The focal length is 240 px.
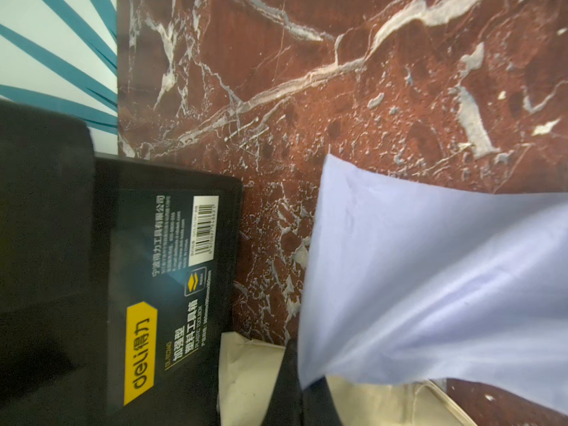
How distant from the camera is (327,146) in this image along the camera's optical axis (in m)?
0.152

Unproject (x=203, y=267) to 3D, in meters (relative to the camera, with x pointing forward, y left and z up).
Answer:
(0.163, 0.053, -0.034)

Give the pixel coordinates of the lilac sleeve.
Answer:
[476, 276]

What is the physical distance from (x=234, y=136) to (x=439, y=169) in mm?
146

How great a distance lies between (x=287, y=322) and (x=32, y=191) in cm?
14.9

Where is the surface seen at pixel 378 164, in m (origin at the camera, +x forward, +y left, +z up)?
(0.135, -0.056, 0.026)

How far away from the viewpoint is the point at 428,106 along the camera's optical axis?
120 millimetres

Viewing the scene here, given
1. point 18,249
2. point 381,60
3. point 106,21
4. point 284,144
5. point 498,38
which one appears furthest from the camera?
point 106,21

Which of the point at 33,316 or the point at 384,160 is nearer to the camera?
the point at 33,316

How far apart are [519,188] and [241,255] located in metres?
0.174

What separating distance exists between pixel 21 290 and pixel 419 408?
169 millimetres

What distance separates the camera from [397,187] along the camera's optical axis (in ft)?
0.421

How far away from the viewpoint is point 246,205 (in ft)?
0.624

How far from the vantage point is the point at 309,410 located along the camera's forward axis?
0.061 meters

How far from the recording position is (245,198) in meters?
0.191

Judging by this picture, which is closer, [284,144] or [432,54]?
[432,54]

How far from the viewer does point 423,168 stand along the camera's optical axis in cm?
12.3

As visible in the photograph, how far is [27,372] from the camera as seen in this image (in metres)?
0.091
